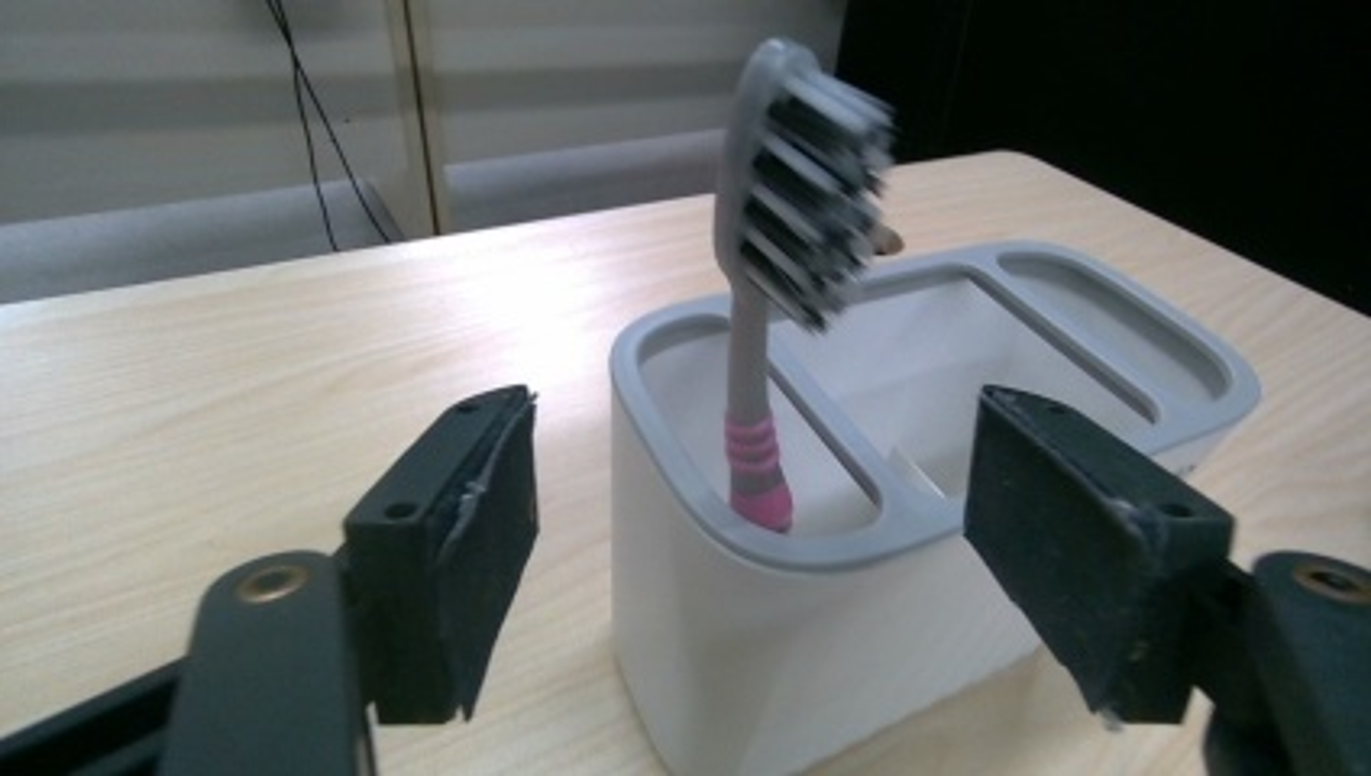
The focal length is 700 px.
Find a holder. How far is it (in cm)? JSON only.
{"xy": [803, 635], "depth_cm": 12.9}
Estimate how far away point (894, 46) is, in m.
1.497
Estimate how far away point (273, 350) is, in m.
0.308
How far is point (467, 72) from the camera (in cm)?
131.9
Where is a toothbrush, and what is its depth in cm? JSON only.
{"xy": [806, 140], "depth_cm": 6.0}
